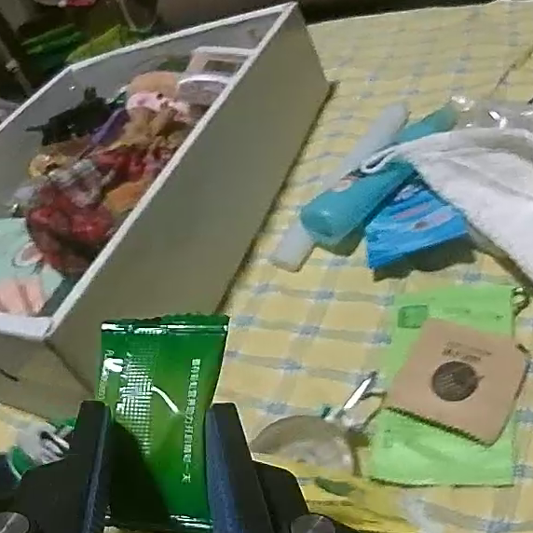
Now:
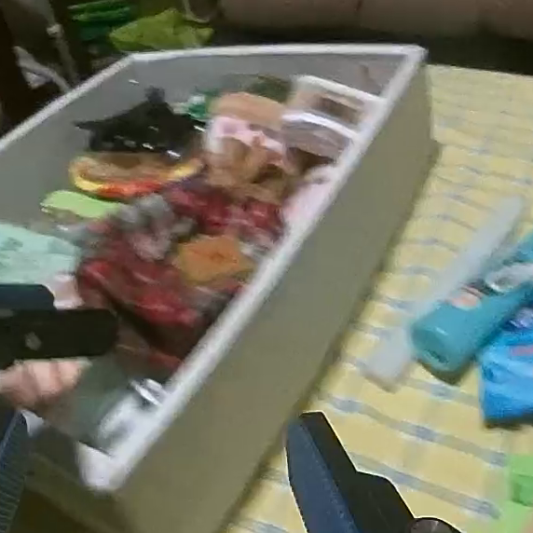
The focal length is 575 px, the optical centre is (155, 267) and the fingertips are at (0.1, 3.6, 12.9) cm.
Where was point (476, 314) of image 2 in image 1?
[353, 193]
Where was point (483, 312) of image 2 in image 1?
[359, 191]
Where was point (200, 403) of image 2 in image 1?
[113, 273]
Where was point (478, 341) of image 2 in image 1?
[362, 216]
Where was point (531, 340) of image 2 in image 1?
[409, 206]
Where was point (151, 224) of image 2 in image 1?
[82, 181]
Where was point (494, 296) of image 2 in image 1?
[367, 177]
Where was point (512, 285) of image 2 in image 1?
[382, 164]
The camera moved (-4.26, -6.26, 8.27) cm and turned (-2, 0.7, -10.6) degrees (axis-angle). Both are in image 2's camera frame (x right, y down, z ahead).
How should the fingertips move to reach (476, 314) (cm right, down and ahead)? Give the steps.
In image 1: (353, 193)
Lens distortion: too large to triangulate
Estimated depth ≈ 27.8 cm
Right of the camera ≈ 17.6 cm
Down from the camera ≈ 2.6 cm
Offset = (right, down, depth) - fingertips = (17.6, 2.6, 27.8) - (0.1, 3.6, 12.9) = (17.5, -1.0, 14.9) cm
Is that point where the fingertips would close? no
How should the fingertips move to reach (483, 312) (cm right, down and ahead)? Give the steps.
In image 1: (359, 191)
Lens distortion: too large to triangulate
Estimated depth ≈ 27.8 cm
Right of the camera ≈ 18.0 cm
Down from the camera ≈ 2.5 cm
Offset = (right, down, depth) - fingertips = (18.0, 2.5, 27.8) - (0.1, 3.6, 12.9) = (17.9, -1.1, 14.9) cm
Is that point where the fingertips would close? no
